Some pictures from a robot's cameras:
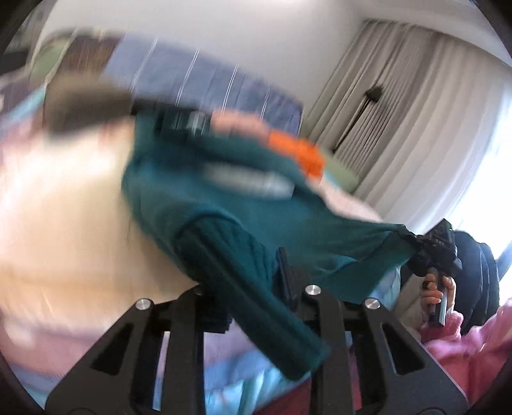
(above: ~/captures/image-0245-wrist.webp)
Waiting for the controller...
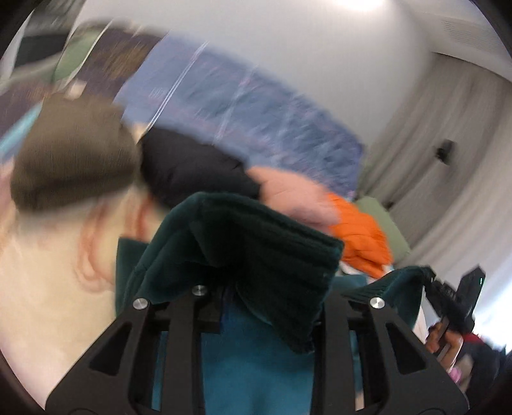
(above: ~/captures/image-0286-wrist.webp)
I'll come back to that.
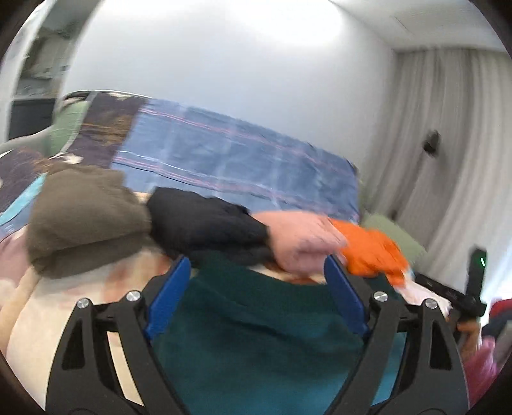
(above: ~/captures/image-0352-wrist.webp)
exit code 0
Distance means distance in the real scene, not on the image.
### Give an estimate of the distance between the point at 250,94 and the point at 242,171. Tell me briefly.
Approximately 0.552 m.

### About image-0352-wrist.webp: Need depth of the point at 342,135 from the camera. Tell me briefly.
The point at 342,135 sits about 1.418 m away.

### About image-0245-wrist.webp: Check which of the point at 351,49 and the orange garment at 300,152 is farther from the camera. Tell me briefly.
The point at 351,49 is the farther one.

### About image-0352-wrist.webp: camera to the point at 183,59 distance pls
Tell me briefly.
It's about 0.941 m away.

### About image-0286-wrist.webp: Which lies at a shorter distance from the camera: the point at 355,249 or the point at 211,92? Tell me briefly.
Should be the point at 355,249.

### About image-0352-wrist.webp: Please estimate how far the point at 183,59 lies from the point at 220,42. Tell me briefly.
My estimate is 0.267 m.

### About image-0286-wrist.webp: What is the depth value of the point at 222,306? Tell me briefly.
About 0.076 m from the camera.

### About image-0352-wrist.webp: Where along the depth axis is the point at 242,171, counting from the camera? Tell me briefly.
Somewhere near 1.033 m.

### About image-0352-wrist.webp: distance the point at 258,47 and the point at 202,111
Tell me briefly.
approx 0.631 m

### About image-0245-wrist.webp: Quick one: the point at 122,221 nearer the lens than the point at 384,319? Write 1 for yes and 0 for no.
0

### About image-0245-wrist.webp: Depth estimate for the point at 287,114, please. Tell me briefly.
About 1.465 m.

